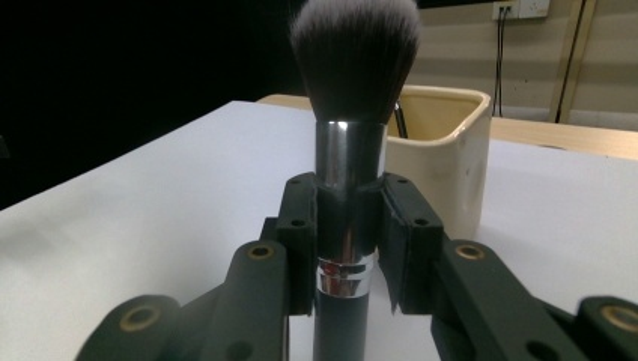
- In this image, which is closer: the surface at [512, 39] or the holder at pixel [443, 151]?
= holder at pixel [443, 151]
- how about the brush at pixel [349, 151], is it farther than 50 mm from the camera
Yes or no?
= yes
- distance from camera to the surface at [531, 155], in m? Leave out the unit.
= 0.324
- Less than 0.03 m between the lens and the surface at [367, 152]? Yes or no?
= no
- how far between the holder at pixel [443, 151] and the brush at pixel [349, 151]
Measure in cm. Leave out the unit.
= 10.5
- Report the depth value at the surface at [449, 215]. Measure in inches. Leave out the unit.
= 7.6
